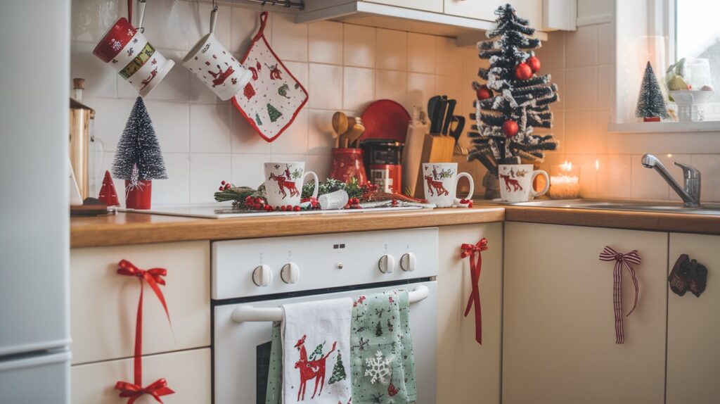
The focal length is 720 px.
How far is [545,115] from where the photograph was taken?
79.9 inches

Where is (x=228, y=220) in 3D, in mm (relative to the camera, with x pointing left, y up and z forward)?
(244, -35, 1343)

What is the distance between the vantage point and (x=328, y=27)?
6.75 feet

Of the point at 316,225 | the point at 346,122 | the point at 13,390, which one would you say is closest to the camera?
the point at 13,390

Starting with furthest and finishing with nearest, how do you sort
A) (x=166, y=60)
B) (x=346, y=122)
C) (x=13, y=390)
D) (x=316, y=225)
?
1. (x=346, y=122)
2. (x=166, y=60)
3. (x=316, y=225)
4. (x=13, y=390)

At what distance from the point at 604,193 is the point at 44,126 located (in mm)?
1629

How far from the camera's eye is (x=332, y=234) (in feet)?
4.83

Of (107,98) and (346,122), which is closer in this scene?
(107,98)

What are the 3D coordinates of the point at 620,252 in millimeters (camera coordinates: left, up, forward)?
(-578, -112, 1600)

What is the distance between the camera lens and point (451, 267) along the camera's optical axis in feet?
5.55

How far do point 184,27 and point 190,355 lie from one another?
0.89 metres

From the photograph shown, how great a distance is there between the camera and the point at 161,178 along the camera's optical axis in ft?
5.34

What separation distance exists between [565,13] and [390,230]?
1.05 metres

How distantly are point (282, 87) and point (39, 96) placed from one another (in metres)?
0.97

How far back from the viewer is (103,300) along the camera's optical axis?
47.5 inches

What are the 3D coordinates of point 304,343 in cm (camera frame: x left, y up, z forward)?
(11, -27, 137)

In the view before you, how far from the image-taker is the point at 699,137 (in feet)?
6.40

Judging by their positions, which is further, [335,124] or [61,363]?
[335,124]

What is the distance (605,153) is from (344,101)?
2.60 feet

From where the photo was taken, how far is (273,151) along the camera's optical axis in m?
1.97

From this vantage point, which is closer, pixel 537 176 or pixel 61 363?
pixel 61 363

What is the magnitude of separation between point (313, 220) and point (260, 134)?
575mm

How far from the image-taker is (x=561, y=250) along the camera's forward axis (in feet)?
5.61
